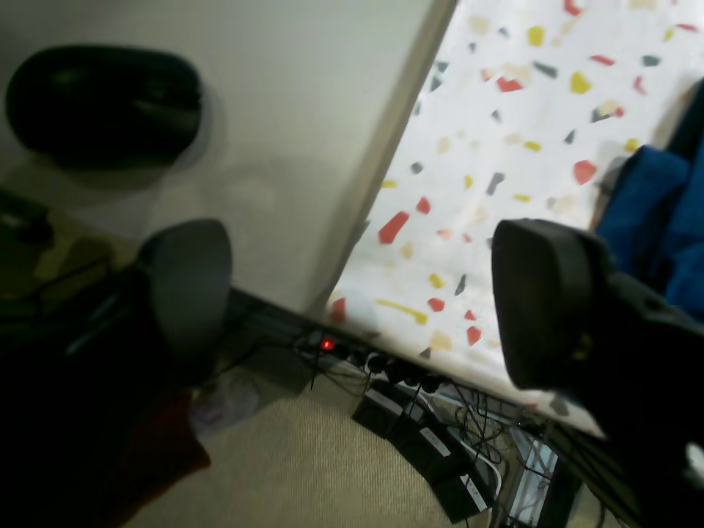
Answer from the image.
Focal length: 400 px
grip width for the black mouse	2.7 inches
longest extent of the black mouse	4.1 inches
